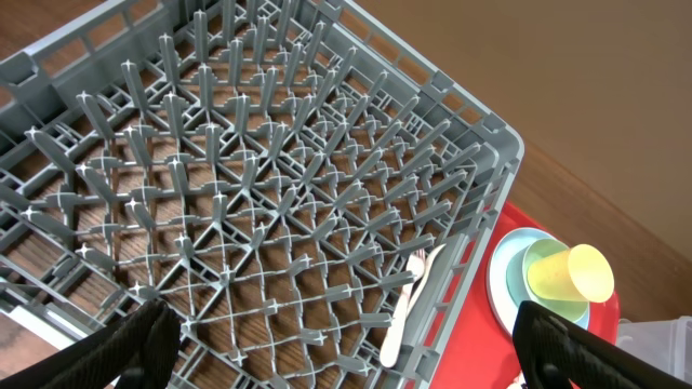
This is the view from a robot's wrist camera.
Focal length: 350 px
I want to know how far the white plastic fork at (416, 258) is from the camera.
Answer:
Around 45.0 cm.
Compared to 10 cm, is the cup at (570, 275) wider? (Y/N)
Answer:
N.
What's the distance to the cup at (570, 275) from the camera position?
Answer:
Around 44.8 cm.
